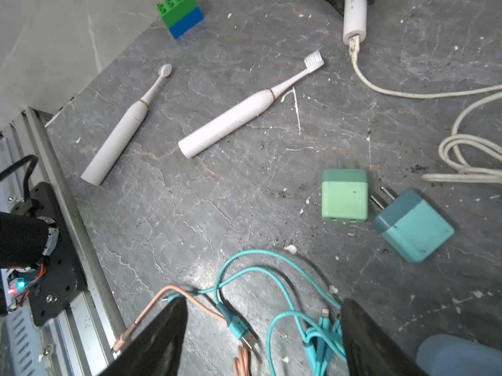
In a frame centered on the green adapter at pixel column 344, row 200 with image x pointing right, is the x coordinate of the strapped coil negative or positive? Positive.
Is it true that the strapped coil is anywhere but the right half of the image? No.
Which has less clearance from the photo's bottom edge, the strapped coil or the blue adapter at pixel column 413, row 226? The blue adapter.
If a printed copy of the photo were rotated by 180 degrees once, where would the blue adapter at pixel column 413, row 226 be, right or left? Left.
With the camera held level facing south, which way from centre lies the green adapter at pixel column 344, row 200, west or east? West.
